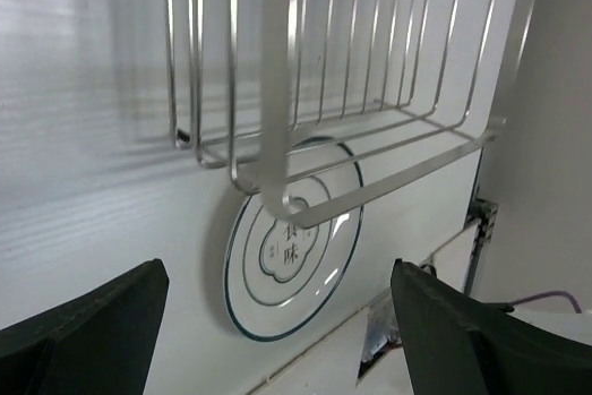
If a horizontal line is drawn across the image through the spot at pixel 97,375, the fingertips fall above it.
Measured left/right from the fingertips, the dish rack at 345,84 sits 5.0 cm to the right.
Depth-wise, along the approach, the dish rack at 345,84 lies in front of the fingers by 23.7 cm.
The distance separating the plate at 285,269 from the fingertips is 24.3 cm.
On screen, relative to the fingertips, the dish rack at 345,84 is higher.
